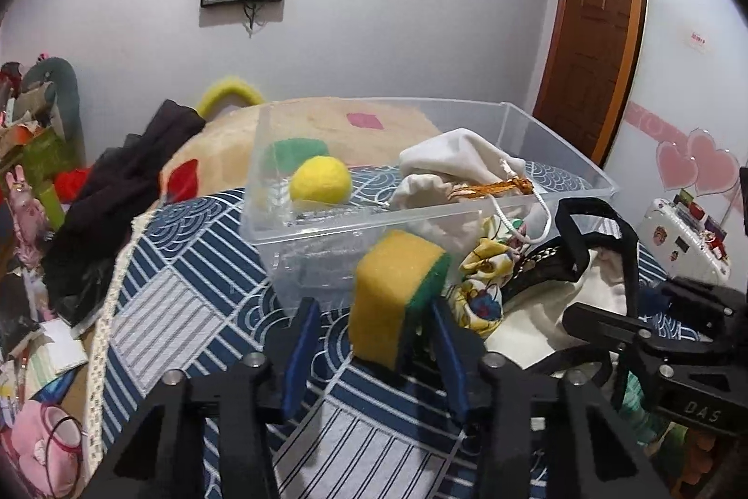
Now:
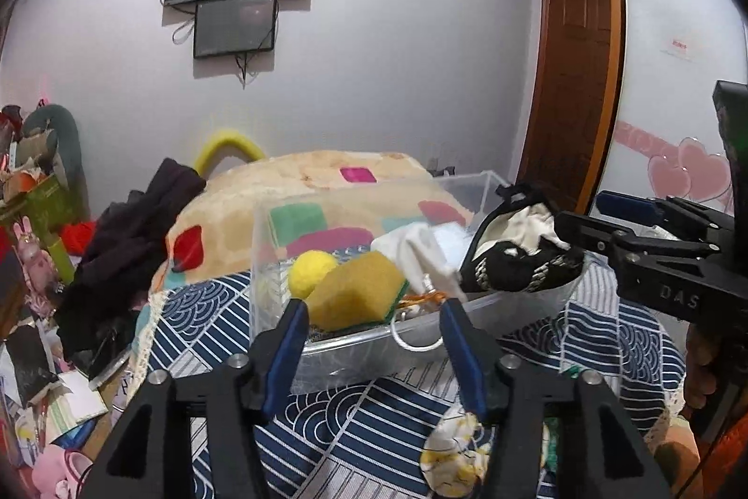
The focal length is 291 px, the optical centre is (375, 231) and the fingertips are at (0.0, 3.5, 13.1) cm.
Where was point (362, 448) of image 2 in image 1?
[370, 389]
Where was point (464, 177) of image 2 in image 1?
[482, 106]
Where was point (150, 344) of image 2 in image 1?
[127, 264]
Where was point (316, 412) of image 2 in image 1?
[315, 339]
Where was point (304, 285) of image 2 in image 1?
[310, 189]
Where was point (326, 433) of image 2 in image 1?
[325, 367]
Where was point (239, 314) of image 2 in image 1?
[230, 226]
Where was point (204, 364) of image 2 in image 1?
[183, 282]
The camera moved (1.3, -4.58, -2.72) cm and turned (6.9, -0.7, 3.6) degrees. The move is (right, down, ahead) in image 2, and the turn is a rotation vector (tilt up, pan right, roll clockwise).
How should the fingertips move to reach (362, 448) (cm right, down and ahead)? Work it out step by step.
In image 1: (370, 389)
Lens distortion: too large to triangulate
Depth ≈ 15.2 cm
Right of the camera ≈ -0.9 cm
Down from the camera ≈ 14.3 cm
Offset = (right, down, depth) - fingertips = (-0.9, 14.3, 15.2) - (0.0, 3.5, 13.1) = (-0.9, 10.8, 2.1) cm
Between the fingers? no
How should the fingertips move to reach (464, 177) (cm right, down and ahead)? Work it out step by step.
In image 1: (482, 106)
Lens distortion: too large to triangulate
Depth ≈ 30.5 cm
Right of the camera ≈ 9.7 cm
Down from the camera ≈ -5.9 cm
Offset = (right, down, depth) - fingertips = (9.7, -5.9, 30.5) - (0.0, 3.5, 13.1) = (9.7, -9.4, 17.4) cm
Between the fingers? no
